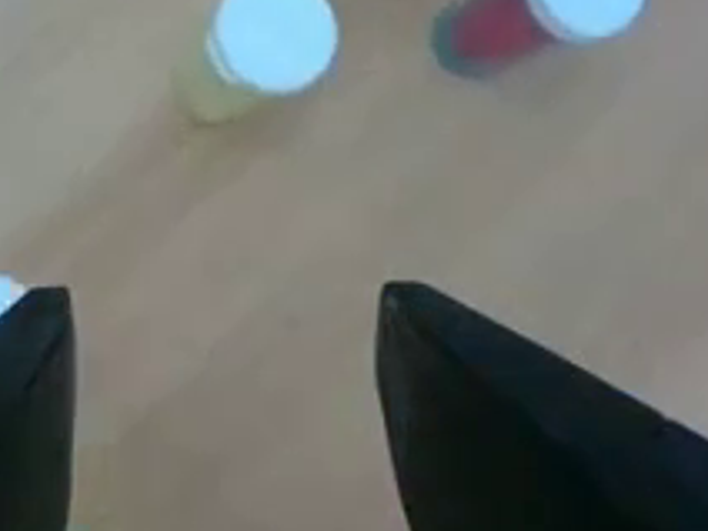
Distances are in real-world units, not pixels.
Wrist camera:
Could you work out the distance between the point at (475, 8) and the point at (379, 459)?
Around 12.1 cm.

Between the point at (549, 212) and the point at (111, 362), which is nearer the lens?
The point at (111, 362) is nearer.

Give me the depth of the point at (308, 439).
29.4 cm.

Report the depth value at the point at (28, 322).
Roughly 9.2 cm from the viewpoint.

Depth reading at the point at (91, 121)?
The point at (91, 121) sits about 27.5 cm away.

